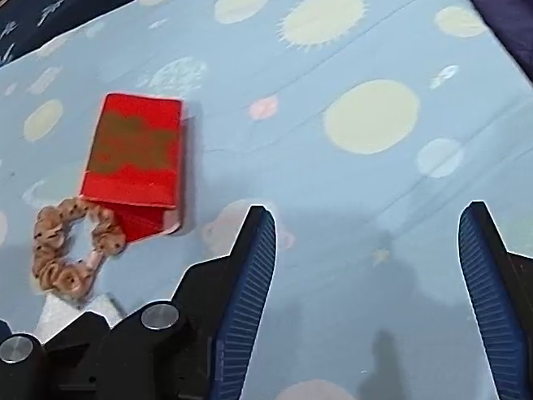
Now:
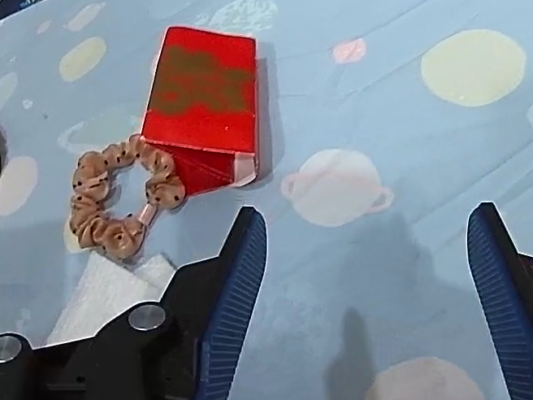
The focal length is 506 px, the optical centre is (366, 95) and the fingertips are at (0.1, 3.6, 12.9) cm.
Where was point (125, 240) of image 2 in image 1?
[77, 282]
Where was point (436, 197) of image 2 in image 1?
[332, 239]
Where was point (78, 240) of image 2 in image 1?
[39, 283]
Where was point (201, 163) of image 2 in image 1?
[134, 215]
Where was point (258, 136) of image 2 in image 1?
[180, 190]
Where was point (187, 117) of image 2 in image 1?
[119, 176]
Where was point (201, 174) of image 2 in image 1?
[136, 224]
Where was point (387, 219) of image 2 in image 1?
[288, 260]
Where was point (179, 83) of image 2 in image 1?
[113, 145]
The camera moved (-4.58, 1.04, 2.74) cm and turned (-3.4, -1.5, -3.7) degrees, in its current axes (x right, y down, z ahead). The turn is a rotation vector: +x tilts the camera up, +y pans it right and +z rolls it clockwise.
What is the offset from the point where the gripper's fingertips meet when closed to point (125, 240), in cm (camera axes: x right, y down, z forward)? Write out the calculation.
Same point in image 1: (77, 282)
Lens distortion: too large to triangulate
Depth by eye ≈ 22.0 cm
Right of the camera ≈ -11.8 cm
Down from the camera ≈ 7.1 cm
From the fingertips = (right, down, depth) - fingertips = (-11.8, 7.1, 22.0) - (0.1, 3.6, 12.9) = (-11.9, 3.5, 9.1) cm
If I closed now, would that point be between the fingertips? no
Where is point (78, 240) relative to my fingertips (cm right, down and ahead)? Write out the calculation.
Same point in image 1: (39, 283)
Lens distortion: too large to triangulate
Depth by eye ≈ 22.4 cm
Right of the camera ≈ -15.0 cm
Down from the camera ≈ 7.5 cm
From the fingertips = (right, down, depth) - fingertips = (-15.0, 7.5, 22.4) - (0.1, 3.6, 12.9) = (-15.1, 3.9, 9.5) cm
If I closed now, would that point be between the fingertips? no
